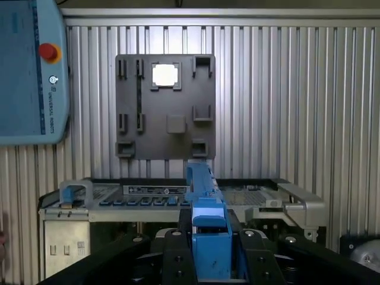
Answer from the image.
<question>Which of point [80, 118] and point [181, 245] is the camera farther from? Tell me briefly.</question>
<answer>Of point [80, 118] and point [181, 245], the camera is farther from point [80, 118].</answer>
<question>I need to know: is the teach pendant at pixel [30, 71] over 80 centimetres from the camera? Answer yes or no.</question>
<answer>no</answer>
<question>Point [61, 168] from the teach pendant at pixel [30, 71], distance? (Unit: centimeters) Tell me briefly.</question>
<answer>The distance separating point [61, 168] and the teach pendant at pixel [30, 71] is roughly 20.1 centimetres.</answer>
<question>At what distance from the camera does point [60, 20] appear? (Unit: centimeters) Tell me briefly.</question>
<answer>Point [60, 20] is at a depth of 44.4 centimetres.</answer>
